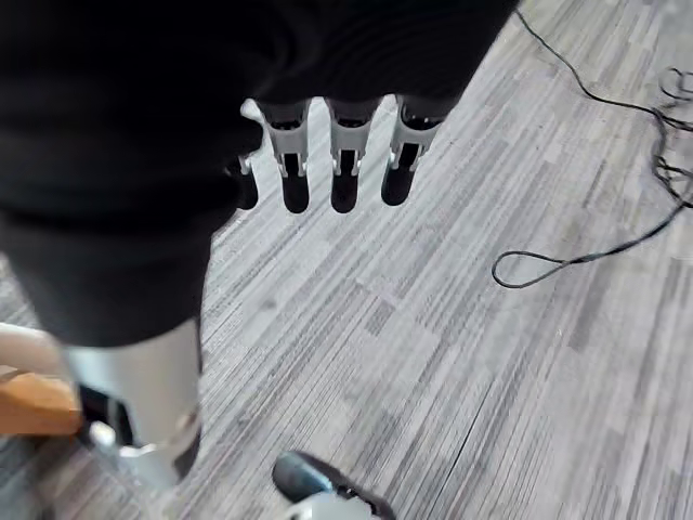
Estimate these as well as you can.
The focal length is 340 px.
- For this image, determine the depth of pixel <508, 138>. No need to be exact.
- About 93 centimeters from the camera.
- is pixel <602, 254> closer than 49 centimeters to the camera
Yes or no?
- No.
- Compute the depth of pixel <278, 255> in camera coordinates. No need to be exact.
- Close to 72 centimeters.
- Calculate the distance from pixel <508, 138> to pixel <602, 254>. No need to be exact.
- Roughly 39 centimeters.
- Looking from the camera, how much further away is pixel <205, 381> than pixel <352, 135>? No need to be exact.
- Just about 45 centimeters.
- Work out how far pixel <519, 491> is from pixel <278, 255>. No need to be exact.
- The distance is about 60 centimeters.
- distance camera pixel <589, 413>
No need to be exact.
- I'd estimate 61 centimeters.
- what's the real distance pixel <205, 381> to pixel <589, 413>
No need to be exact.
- Straight line: 69 centimeters.
